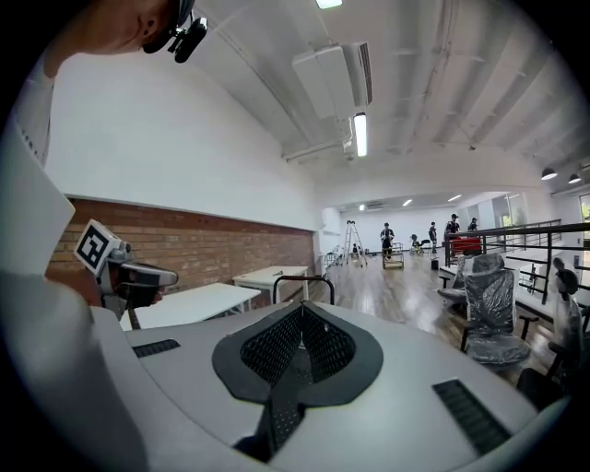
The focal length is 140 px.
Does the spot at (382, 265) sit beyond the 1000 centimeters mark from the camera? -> No.
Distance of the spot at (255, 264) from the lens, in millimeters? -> Roughly 1837 millimeters from the viewpoint.
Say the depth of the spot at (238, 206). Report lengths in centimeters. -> The depth is 146.6 centimeters.
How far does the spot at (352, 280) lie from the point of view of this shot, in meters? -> I'd say 3.431 meters.
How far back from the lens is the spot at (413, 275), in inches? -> The depth is 118.0 inches.
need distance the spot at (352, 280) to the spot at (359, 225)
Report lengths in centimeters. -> My estimate is 308.2 centimeters.
